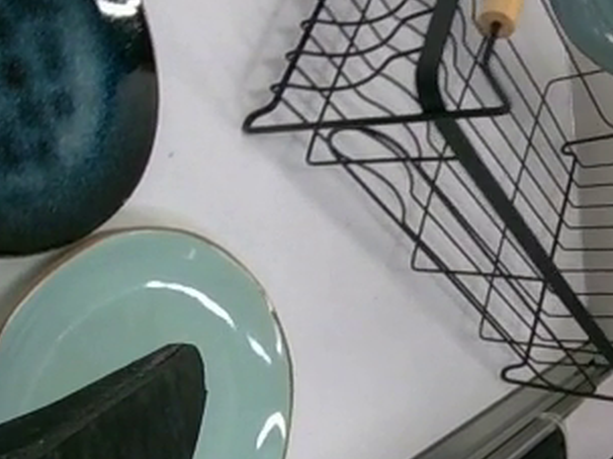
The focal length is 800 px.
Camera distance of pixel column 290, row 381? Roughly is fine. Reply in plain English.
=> I'd estimate 50 cm.
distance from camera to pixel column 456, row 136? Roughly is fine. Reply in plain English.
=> Roughly 42 cm.
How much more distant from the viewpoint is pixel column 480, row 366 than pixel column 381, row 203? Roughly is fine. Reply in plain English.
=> Depth difference is 11 cm.
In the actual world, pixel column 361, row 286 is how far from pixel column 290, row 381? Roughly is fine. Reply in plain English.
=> Somewhere around 11 cm.
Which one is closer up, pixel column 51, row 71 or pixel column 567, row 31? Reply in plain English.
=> Pixel column 51, row 71.
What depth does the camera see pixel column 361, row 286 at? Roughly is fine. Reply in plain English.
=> Roughly 59 cm.
